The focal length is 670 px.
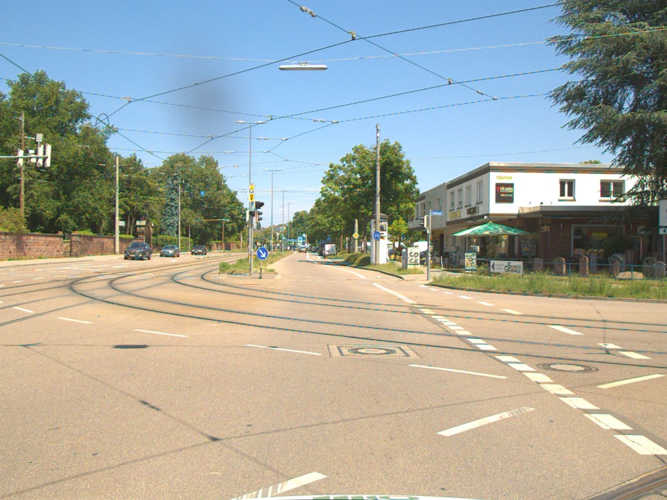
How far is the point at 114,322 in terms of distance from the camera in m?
12.6

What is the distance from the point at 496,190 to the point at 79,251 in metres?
39.1

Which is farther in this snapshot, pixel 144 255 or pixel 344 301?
pixel 144 255

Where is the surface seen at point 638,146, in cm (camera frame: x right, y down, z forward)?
(1468, -476, 3251)

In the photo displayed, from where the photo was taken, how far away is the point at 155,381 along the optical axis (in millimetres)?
6995

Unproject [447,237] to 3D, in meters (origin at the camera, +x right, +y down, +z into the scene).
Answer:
(11.55, -1.25, 68.54)

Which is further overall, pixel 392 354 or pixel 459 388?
pixel 392 354

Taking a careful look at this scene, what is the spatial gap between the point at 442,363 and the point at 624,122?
86.7ft

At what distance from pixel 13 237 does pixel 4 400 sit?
46.4 m

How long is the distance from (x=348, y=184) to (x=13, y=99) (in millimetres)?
41289

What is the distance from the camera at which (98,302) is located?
56.5 feet

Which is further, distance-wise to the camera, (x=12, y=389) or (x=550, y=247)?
(x=550, y=247)

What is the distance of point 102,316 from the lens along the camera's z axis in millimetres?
13785

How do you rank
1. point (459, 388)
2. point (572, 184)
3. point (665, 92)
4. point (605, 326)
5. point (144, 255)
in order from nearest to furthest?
point (459, 388), point (605, 326), point (665, 92), point (572, 184), point (144, 255)

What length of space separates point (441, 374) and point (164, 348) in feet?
13.1

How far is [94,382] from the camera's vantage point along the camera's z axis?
676cm

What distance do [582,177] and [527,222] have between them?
15.1 feet

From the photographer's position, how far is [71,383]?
6935 millimetres

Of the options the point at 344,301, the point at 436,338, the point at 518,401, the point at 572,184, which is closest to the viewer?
the point at 518,401

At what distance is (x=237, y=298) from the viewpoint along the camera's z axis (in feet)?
63.5

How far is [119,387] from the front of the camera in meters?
6.72

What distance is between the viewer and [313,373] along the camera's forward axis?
25.4ft

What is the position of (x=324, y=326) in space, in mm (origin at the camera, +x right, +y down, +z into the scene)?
(-174, 1382, 12774)
